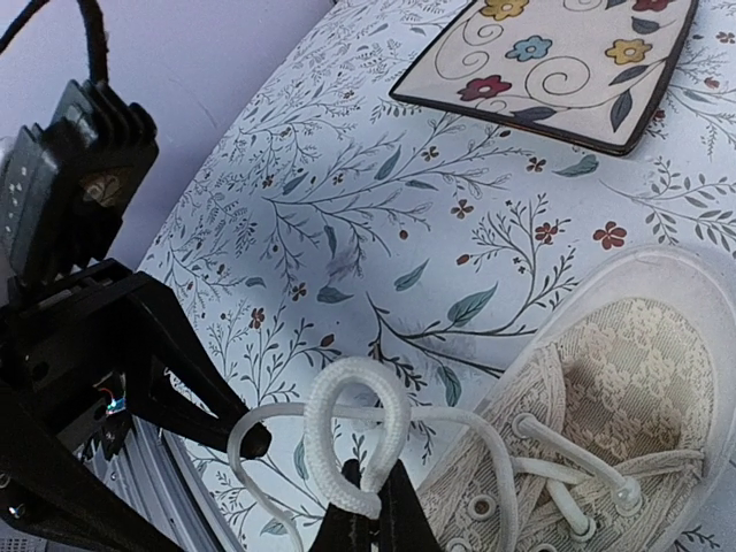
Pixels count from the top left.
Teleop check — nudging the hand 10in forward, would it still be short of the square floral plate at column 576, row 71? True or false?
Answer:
False.
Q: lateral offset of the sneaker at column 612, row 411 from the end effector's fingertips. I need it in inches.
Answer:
right by 3.3
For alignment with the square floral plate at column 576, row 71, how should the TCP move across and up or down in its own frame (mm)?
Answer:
right by 140 / up by 119
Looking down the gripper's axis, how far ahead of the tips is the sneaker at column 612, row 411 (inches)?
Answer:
0.8
